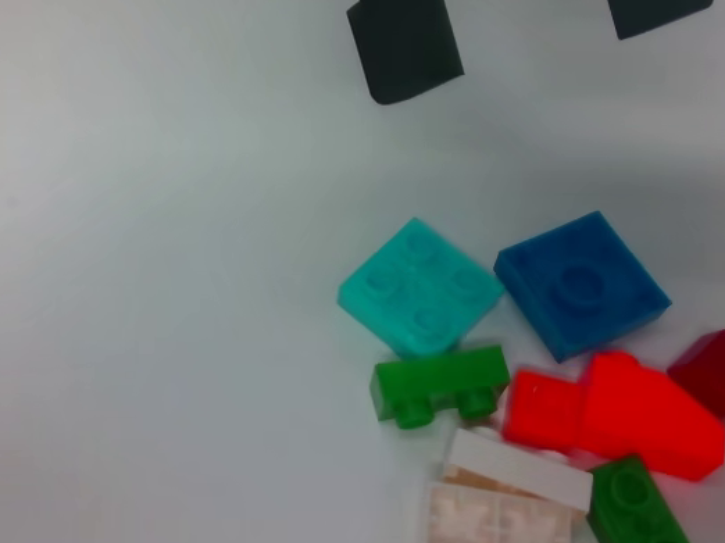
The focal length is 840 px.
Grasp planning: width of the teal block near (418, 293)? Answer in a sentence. For the teal block near (418, 293), the width is 3.1 centimetres.
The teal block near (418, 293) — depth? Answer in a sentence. Seen from the camera, the teal block near (418, 293) lies at a depth of 21.8 centimetres.
